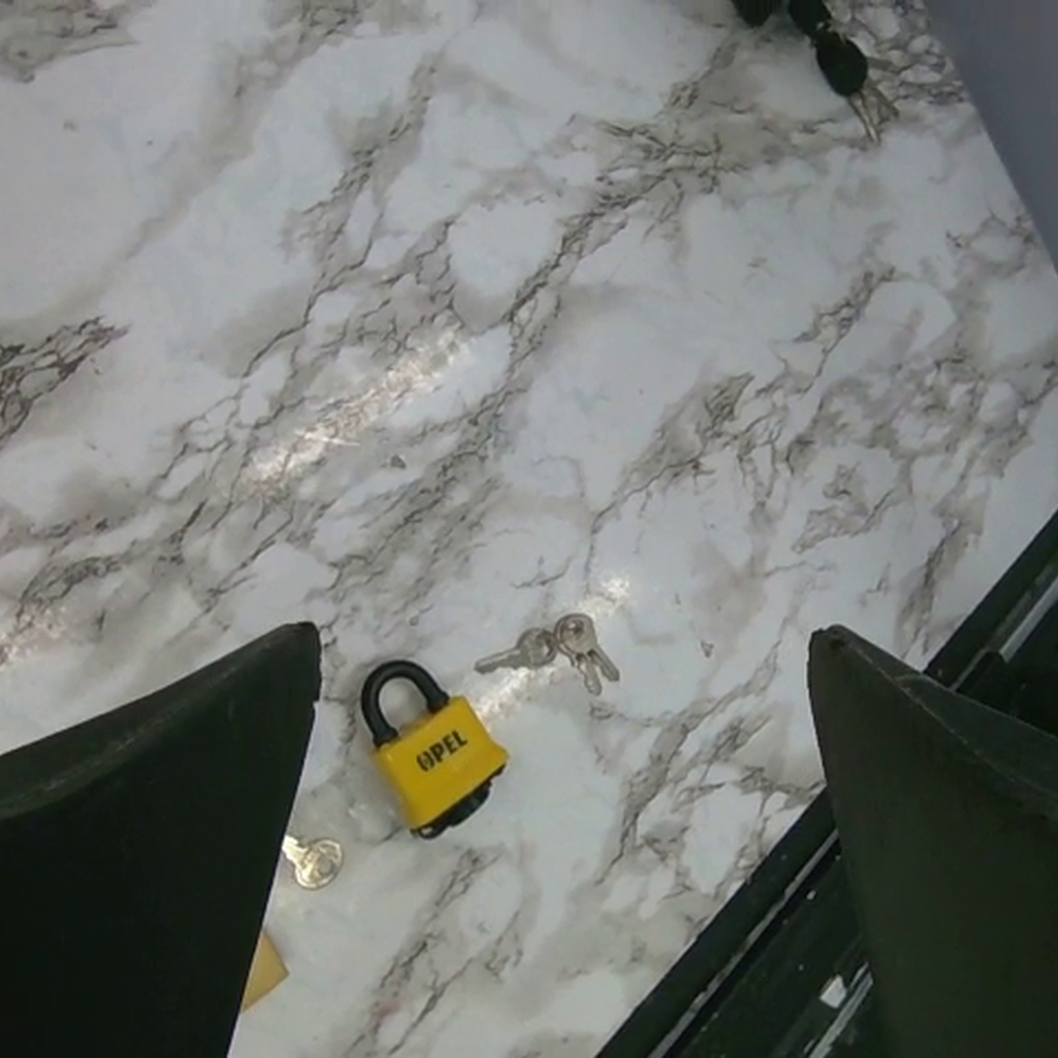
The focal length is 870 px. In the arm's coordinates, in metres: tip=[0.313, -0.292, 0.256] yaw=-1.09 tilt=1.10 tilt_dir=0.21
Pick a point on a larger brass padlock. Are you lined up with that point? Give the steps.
Larger brass padlock: pixel (444, 761)
Going straight down, the gripper lands at: (316, 666)
Error right in the picture ≈ 0.048 m
Error up in the picture ≈ -0.038 m
Picture right, in the arm's axes = (cos(yaw), sin(yaw)) = (cos(-1.09), sin(-1.09)) = (0.462, -0.887)
Picture up, in the arm's axes = (-sin(yaw), cos(yaw)) = (0.887, 0.462)
Move = error right × picture right + error up × picture up = 0.048 × (0.462, -0.887) + (-0.038) × (0.887, 0.462) = (-0.012, -0.060) m
Goal = tip + move = (0.313, -0.292) + (-0.012, -0.060) = (0.301, -0.352) m
Length of the move = √((-0.012)² + (-0.060)²) = 0.061 m
Lined up (within 0.02 m)? 0.061 ≥ 0.02, so no
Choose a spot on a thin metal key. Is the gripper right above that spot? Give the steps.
Thin metal key: pixel (576, 633)
Going straight down, the gripper lands at: (316, 666)
Error right in the picture ≈ 0.119 m
Error up in the picture ≈ 0.017 m
Picture right, in the arm's axes = (cos(yaw), sin(yaw)) = (cos(-1.09), sin(-1.09)) = (0.462, -0.887)
Picture up, in the arm's axes = (-sin(yaw), cos(yaw)) = (0.887, 0.462)
Move = error right × picture right + error up × picture up = 0.119 × (0.462, -0.887) + 0.017 × (0.887, 0.462) = (0.070, -0.098) m
Goal = tip + move = (0.313, -0.292) + (0.070, -0.098) = (0.383, -0.390) m
Length of the move = √(0.070² + (-0.098)²) = 0.120 m
Lined up (within 0.02 m)? 0.120 ≥ 0.02, so no
